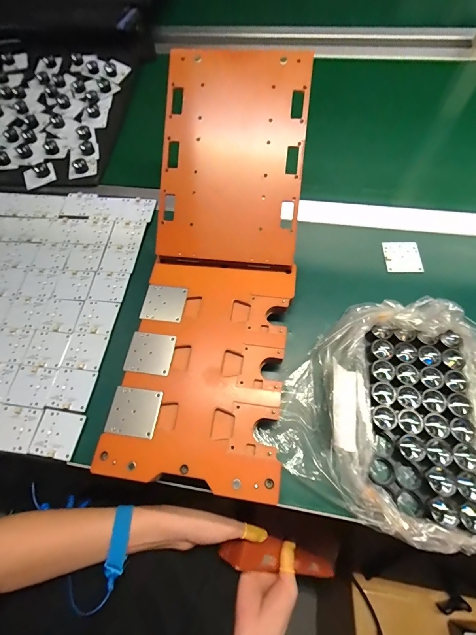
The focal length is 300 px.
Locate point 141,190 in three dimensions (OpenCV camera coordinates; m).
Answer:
(-0.152, -0.200, 0.474)

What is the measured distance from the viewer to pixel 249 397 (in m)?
0.29

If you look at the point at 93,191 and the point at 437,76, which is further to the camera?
the point at 437,76

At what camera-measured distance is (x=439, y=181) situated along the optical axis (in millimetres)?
815

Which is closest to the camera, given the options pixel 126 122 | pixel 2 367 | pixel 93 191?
pixel 2 367

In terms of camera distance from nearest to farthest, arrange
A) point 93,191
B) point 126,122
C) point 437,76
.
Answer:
point 93,191, point 126,122, point 437,76

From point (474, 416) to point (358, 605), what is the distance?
47.4 cm

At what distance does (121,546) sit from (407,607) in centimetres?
50.4

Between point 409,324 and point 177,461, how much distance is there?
0.855ft

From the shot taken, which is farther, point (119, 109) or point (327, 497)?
point (119, 109)

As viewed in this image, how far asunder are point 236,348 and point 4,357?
27.3 centimetres

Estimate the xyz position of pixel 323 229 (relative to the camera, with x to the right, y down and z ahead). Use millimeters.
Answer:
(112, -115, 396)

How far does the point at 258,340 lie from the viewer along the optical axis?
0.32m

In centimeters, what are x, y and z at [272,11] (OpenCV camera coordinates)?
(10.1, -89.9, 88.5)

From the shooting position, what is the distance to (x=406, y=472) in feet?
0.94

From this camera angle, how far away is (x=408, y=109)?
0.74 meters

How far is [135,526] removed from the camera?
356 mm

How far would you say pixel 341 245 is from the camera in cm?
39.4

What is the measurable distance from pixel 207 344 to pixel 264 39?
69.0 cm

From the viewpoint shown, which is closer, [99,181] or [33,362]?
[33,362]

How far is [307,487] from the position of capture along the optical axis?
28.2 centimetres

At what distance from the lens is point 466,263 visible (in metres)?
0.39

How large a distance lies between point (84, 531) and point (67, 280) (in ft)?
0.99
